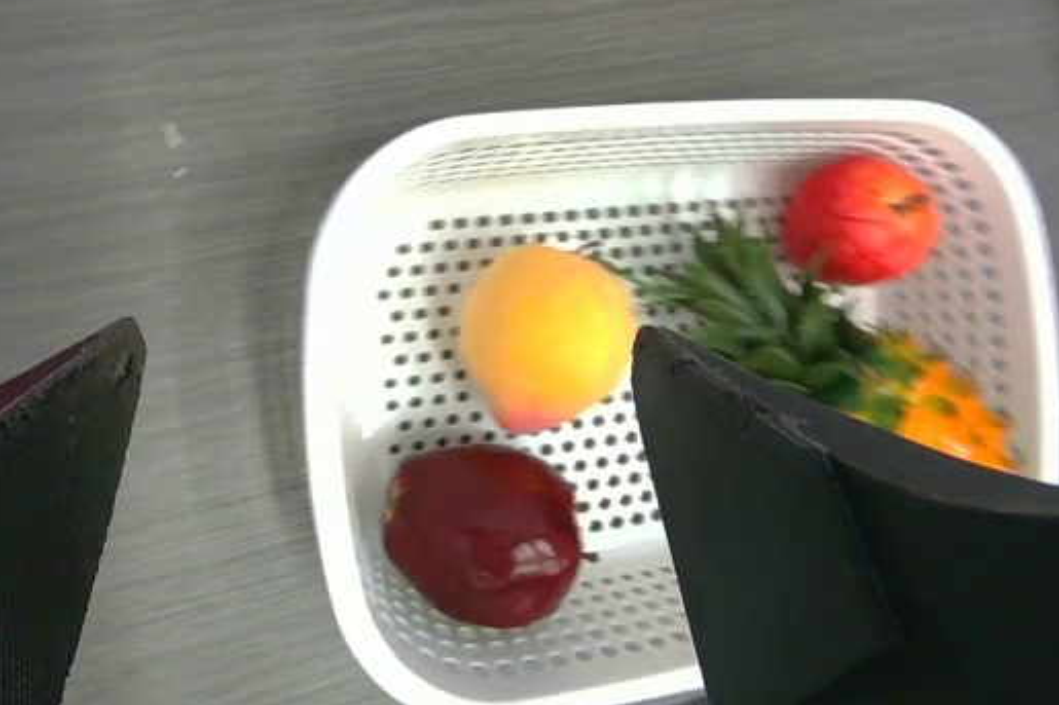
the dark apple breadth (cm): 8
depth to the dark apple (cm): 33
